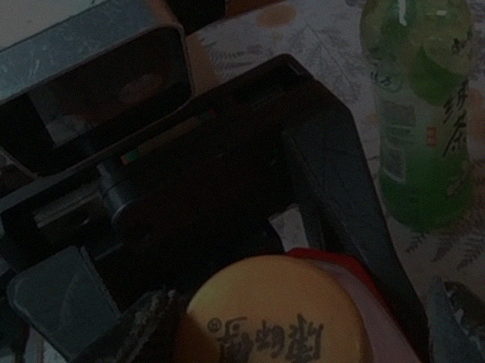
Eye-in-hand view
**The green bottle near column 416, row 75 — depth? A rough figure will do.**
About 33 cm.

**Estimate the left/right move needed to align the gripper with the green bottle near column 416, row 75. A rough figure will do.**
Right 7 cm.

